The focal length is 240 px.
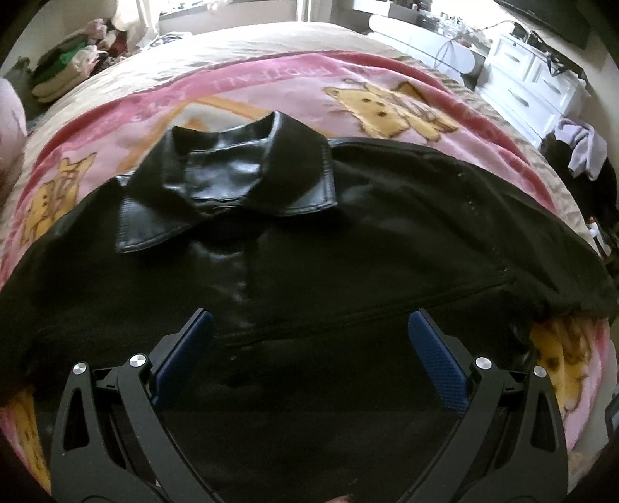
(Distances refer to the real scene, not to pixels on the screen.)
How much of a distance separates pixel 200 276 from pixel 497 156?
0.41 meters

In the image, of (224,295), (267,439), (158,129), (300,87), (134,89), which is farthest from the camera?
(134,89)

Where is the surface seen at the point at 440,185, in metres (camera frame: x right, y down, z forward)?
(0.121, -0.056, 0.192)

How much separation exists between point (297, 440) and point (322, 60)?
0.60 m

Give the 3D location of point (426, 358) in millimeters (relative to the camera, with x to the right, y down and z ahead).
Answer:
(51, 48, 86)

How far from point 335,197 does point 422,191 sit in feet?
0.28

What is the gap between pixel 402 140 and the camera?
25.8 centimetres

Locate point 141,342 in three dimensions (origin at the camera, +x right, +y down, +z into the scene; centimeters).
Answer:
(-11.7, 6.7, 12.6)

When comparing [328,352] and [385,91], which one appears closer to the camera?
[328,352]

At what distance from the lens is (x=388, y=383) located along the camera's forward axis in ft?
0.41

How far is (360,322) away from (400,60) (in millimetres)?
777

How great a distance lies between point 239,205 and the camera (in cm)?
17.3

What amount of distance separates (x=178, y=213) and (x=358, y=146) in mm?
174

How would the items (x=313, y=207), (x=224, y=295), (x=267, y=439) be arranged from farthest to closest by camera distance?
(x=313, y=207), (x=224, y=295), (x=267, y=439)

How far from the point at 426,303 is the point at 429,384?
0.06 metres

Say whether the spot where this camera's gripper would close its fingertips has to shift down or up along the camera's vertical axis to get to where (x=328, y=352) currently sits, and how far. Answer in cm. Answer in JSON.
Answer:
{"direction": "down", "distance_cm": 3.0}

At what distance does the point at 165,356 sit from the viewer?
0.07 m

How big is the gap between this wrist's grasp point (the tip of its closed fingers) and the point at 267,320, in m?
0.03

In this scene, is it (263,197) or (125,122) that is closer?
(263,197)

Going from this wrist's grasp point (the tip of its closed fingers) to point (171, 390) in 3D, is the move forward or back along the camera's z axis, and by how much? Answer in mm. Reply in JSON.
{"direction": "back", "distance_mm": 66}

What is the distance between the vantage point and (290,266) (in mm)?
163

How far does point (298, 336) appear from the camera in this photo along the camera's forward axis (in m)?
0.14

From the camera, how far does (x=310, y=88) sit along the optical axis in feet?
1.05

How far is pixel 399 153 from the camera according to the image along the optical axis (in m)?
0.21

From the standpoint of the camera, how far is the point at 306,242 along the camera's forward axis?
0.17m

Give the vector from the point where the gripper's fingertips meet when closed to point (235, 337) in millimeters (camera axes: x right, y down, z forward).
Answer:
(-46, 22, 6)

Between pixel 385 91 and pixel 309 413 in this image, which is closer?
pixel 309 413
